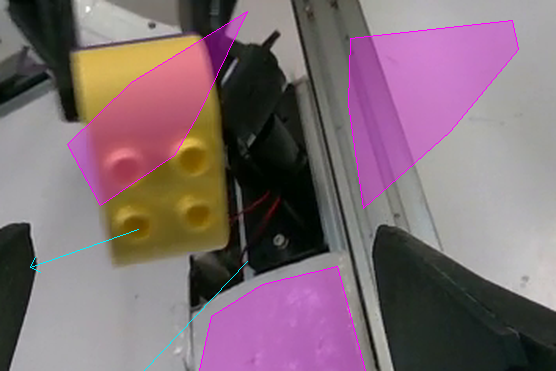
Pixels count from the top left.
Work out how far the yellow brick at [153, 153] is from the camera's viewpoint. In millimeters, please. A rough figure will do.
147

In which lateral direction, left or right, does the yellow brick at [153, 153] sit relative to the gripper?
left

